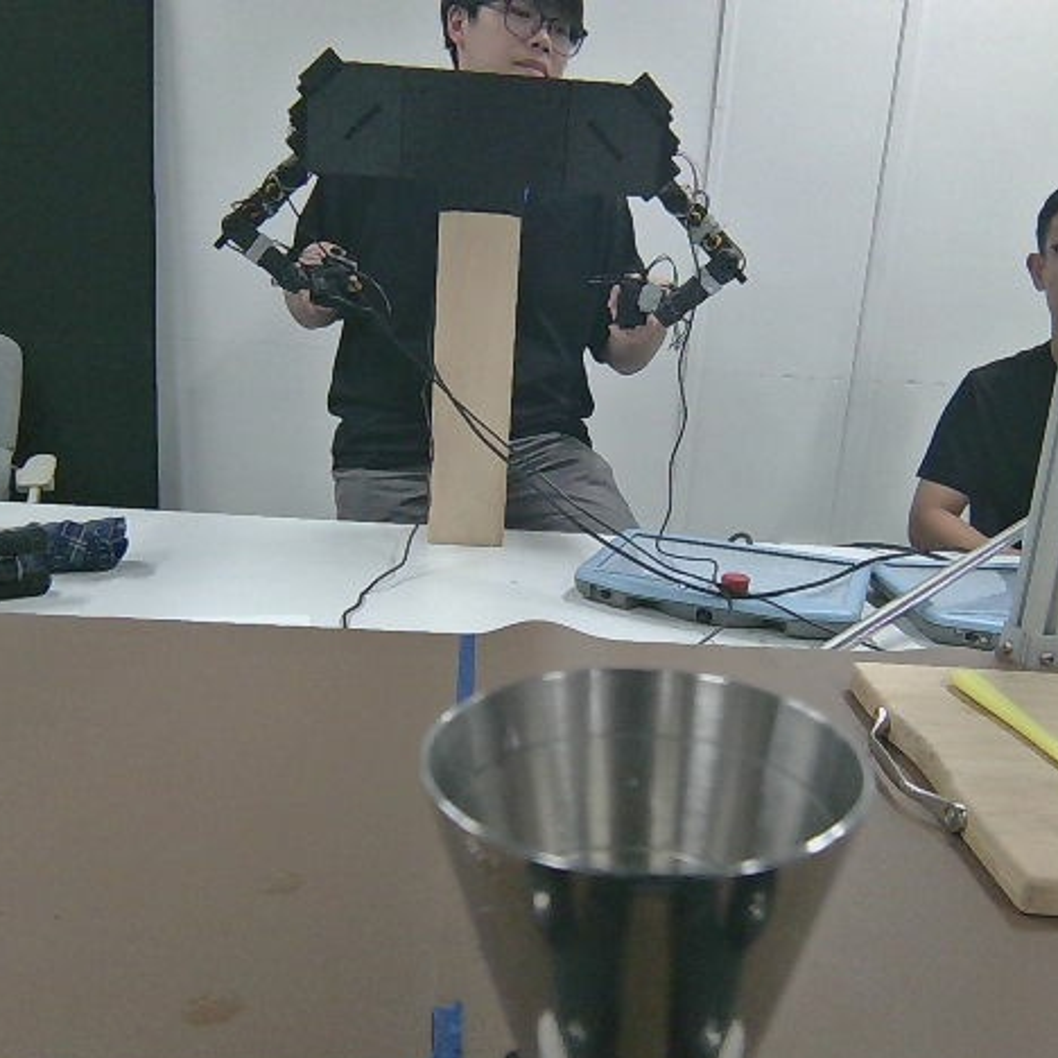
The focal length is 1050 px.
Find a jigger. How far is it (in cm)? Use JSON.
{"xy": [649, 826], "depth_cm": 13.5}
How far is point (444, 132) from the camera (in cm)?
117.3
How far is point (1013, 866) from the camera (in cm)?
43.3
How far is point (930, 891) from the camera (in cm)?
44.0
